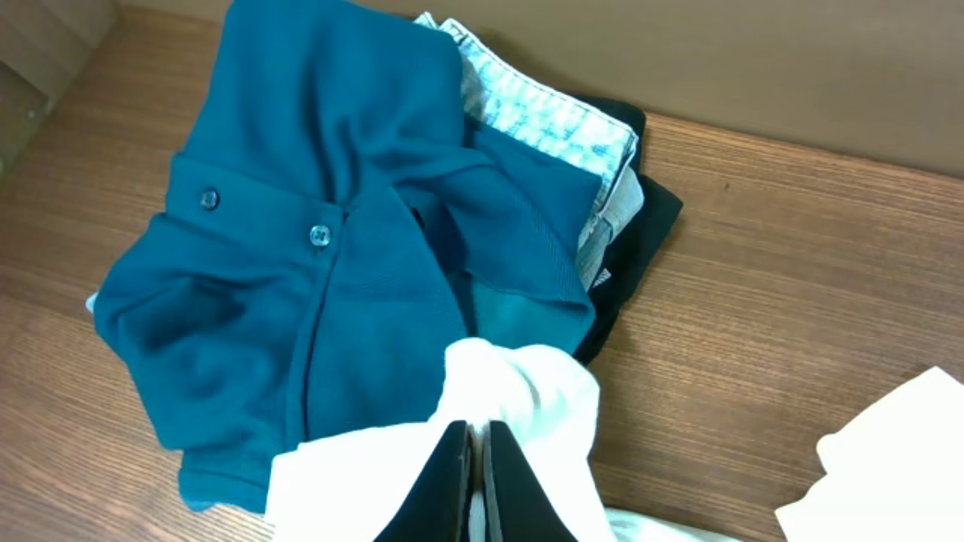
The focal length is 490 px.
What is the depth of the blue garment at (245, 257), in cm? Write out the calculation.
Real size ≈ 22.1 cm
Opposite edges: (100, 332), (494, 129)
Size in pixels = √((494 - 100)² + (332 - 129)²) = 443 px
Depth = focal length × real size / size in pixels = 490 × 22.1 / 443 = 24.4 cm
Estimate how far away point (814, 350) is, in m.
0.294
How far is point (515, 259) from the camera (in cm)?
23.4
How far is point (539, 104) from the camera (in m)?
0.264
